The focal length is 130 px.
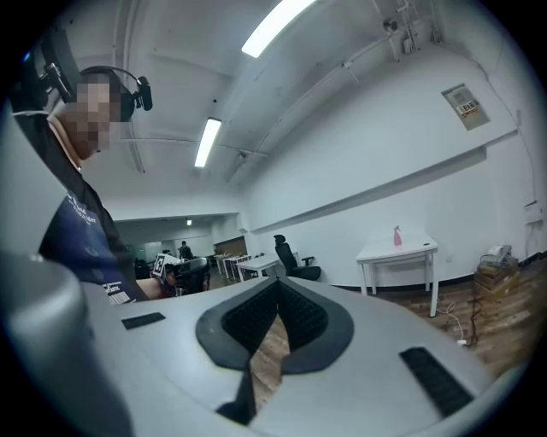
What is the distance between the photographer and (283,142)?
246.0cm

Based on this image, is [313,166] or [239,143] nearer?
[313,166]

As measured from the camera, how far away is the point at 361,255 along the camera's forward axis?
3.839ft

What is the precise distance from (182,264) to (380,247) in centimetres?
173.5

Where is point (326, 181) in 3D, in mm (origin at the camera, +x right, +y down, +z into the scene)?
(746, -526, 1827)

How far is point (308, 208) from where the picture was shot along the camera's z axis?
6.880ft

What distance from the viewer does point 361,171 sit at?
143.6cm

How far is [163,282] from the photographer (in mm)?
261

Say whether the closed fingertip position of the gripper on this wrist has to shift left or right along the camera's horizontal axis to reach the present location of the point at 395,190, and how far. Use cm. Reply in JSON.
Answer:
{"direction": "right", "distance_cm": 147.7}

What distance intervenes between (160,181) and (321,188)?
365.3 centimetres

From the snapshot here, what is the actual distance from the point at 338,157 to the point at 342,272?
176.8cm

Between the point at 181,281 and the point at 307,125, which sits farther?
the point at 307,125

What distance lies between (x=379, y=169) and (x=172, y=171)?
423.0 cm

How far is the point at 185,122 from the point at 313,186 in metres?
2.56

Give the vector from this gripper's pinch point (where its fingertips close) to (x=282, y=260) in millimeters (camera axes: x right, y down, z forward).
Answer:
(91, 653, 1870)

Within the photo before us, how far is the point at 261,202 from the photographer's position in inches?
124.06

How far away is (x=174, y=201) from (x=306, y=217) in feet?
10.18

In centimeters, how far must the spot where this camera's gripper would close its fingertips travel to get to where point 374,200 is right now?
190.2

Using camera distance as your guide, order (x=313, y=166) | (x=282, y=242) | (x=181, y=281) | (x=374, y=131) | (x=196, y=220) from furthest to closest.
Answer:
(x=196, y=220), (x=282, y=242), (x=313, y=166), (x=374, y=131), (x=181, y=281)

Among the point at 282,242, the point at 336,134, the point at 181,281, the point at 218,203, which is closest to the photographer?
the point at 181,281

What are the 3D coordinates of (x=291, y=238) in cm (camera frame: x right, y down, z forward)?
(30.8, 46.6, 265.3)

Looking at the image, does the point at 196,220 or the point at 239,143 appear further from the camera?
the point at 196,220

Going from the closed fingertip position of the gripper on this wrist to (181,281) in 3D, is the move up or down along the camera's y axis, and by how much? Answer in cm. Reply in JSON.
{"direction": "down", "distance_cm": 12.2}

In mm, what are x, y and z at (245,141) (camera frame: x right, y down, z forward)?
(-688, -1647, 2546)

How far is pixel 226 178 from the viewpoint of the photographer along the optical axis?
11.957 feet

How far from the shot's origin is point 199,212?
9.899ft

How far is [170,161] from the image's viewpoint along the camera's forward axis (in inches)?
97.94
